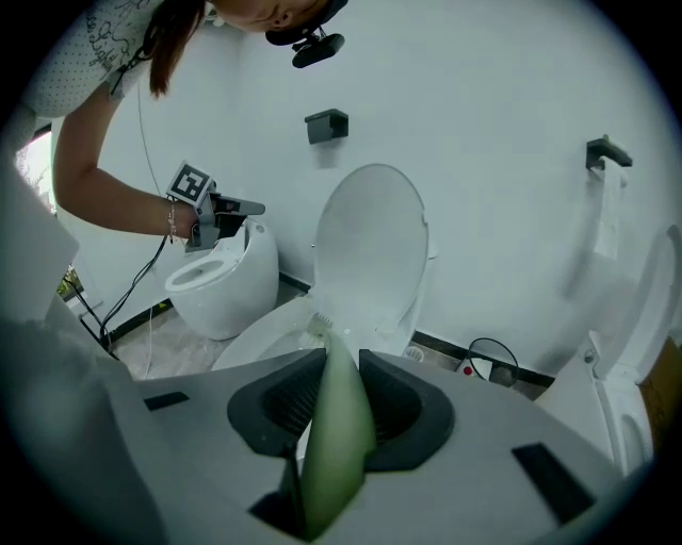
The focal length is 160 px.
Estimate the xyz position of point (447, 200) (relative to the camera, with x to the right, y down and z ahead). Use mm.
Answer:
(385, -263, 504)

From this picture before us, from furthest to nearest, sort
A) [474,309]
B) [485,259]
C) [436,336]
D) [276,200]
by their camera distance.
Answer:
1. [276,200]
2. [436,336]
3. [474,309]
4. [485,259]

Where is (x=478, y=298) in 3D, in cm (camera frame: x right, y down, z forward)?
(57.4, 11.2, 55.5)

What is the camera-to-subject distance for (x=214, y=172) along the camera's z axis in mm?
1031

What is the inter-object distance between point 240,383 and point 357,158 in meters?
0.80

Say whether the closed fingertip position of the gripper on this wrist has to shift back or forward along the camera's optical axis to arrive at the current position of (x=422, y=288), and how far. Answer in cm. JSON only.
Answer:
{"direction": "forward", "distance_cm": 27.2}

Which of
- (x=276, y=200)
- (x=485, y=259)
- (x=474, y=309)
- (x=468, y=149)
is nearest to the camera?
(x=468, y=149)

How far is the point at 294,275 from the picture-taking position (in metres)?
1.23

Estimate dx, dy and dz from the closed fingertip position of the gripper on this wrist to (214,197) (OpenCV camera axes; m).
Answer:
(-0.231, -0.193, 0.133)

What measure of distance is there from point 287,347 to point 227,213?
1.296 ft

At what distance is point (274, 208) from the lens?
3.504ft

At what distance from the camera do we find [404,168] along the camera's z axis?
0.54m

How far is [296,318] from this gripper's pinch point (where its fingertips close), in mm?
382

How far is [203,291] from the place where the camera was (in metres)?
0.60

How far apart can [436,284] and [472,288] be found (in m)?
0.15

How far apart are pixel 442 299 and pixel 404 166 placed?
0.59 m

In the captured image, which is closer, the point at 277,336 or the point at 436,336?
the point at 277,336

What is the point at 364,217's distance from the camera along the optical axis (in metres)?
0.43

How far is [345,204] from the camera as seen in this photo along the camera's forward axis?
0.45 metres

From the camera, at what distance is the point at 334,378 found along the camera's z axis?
0.312 ft

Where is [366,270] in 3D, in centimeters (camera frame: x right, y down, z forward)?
(6.9, -0.3, 46.1)

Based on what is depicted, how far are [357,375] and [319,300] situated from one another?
1.355 ft

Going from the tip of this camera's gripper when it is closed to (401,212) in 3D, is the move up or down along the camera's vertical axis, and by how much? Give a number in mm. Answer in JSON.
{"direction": "up", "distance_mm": 201}

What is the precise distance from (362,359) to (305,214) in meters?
0.95

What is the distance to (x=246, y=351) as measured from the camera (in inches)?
13.52

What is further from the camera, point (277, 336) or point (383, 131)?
point (383, 131)

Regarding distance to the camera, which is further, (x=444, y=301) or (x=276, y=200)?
(x=276, y=200)
